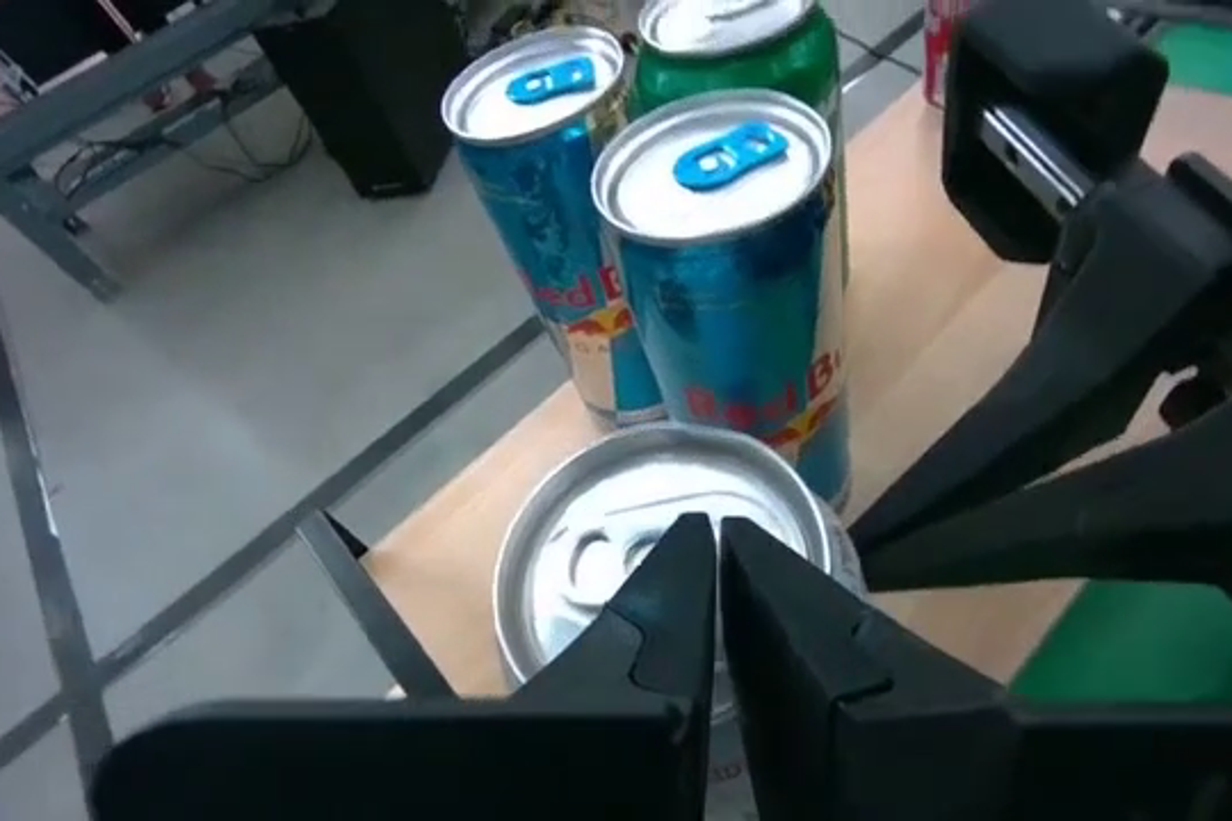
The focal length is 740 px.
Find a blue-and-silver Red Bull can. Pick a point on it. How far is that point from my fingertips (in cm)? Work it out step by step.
Where the fingertips would meet: at (716, 546), depth ≈ 11.0 cm
Blue-and-silver Red Bull can: at (715, 181), depth ≈ 15.2 cm
Ahead = object depth − fingertip depth = 15.2 − 11.0 = 4.2 cm
Right of the fingertips ≈ 0.4 cm
Down from the fingertips ≈ -6.8 cm
Distance = √(ahead² + right² + down²) = √(4.2² + 0.4² + (-6.8)²) = 8.0 cm
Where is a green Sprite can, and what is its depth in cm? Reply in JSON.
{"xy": [719, 44], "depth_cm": 20.6}
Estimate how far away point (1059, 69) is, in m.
0.14
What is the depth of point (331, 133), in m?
2.10
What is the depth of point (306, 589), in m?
1.48
